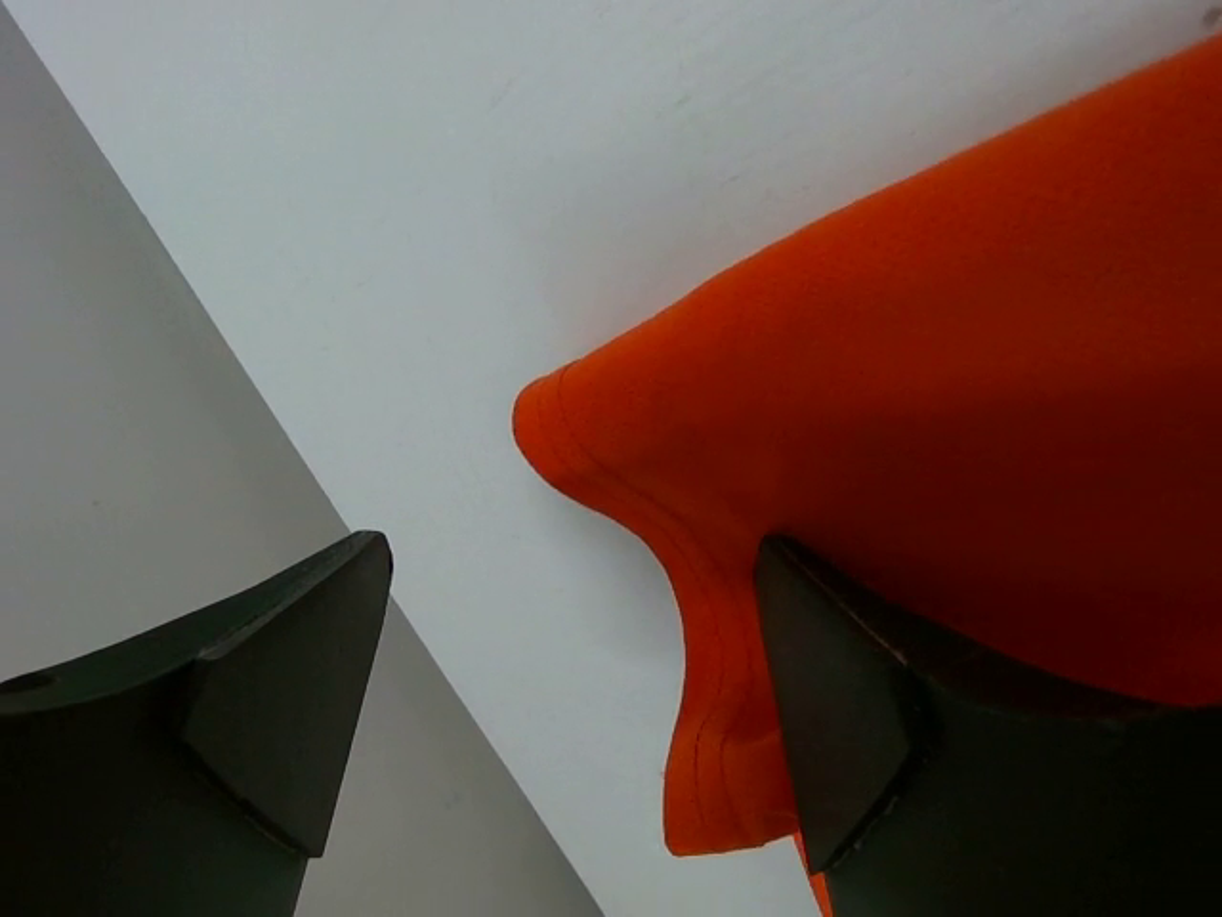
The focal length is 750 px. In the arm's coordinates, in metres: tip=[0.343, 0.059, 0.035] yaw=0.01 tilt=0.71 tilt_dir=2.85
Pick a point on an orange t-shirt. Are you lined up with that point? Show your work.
Orange t-shirt: pixel (917, 383)
Spot straight below the gripper: (604, 521)
Offset right in the image ≈ 0.051 m
Offset up in the image ≈ 0.053 m
Image right, in the arm's axes = (cos(yaw), sin(yaw)) = (cos(0.01), sin(0.01)) = (1.000, 0.010)
Image up, in the arm's axes = (-sin(yaw), cos(yaw)) = (-0.010, 1.000)
Move = offset right × image right + offset up × image up = 0.051 × (1.000, 0.010) + 0.053 × (-0.010, 1.000) = (0.050, 0.054) m
New position = tip + move = (0.343, 0.059) + (0.050, 0.054) = (0.393, 0.113) m
Distance to move = √(0.050² + 0.054²) = 0.074 m
Lined up (within 0.02 m)? 0.074 ≥ 0.02, so no
